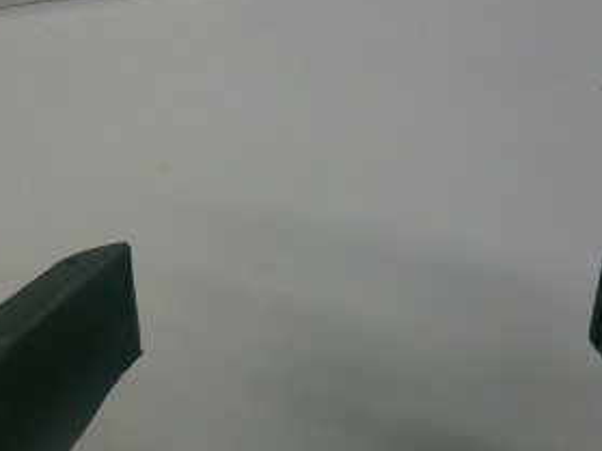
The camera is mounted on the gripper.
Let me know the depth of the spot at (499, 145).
Estimated at 18.3 cm.
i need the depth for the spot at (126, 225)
Maybe 17.0 cm.
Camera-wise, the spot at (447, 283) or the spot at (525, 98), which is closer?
The spot at (447, 283) is closer to the camera.
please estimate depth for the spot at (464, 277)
Looks like 15.4 cm.
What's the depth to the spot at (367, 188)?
About 17.4 cm.
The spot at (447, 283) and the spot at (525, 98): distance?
It comes to 9.9 cm.
